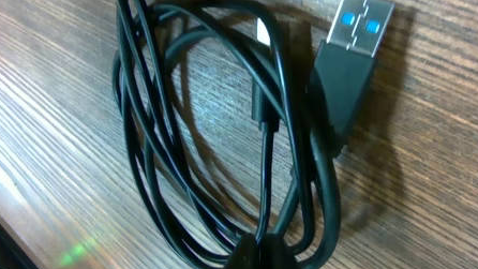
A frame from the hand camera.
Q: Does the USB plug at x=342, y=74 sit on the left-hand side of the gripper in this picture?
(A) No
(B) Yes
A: (A)
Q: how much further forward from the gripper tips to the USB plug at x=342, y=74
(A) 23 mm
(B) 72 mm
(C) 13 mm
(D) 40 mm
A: (C)
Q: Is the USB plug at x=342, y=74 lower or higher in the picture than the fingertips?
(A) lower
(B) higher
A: (B)
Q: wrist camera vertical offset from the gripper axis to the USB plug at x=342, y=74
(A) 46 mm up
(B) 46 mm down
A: (A)
